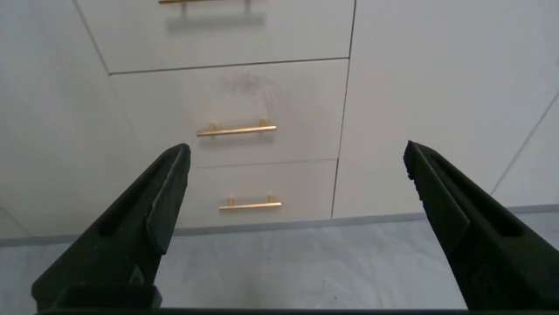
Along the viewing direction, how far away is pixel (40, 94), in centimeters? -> 49.4 cm.
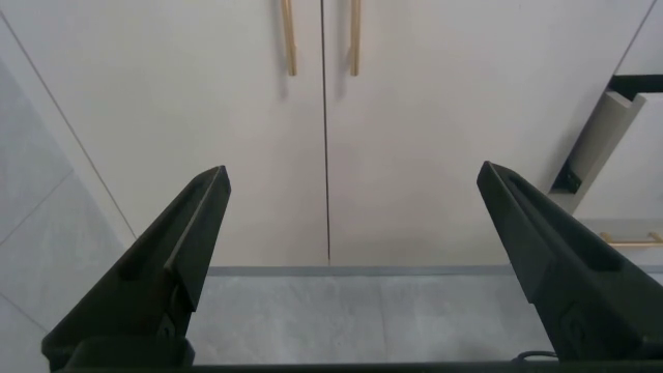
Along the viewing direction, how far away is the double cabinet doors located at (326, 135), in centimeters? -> 49.5 cm.
